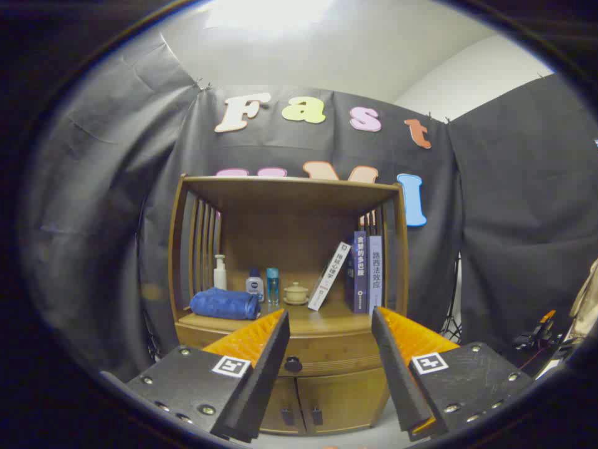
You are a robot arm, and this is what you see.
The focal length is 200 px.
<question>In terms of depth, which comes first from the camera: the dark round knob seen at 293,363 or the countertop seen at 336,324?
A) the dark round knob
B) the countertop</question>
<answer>A)</answer>
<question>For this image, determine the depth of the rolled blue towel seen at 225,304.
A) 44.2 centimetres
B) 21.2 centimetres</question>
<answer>A)</answer>
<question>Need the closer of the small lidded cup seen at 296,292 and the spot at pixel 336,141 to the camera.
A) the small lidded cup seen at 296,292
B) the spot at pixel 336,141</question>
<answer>A)</answer>
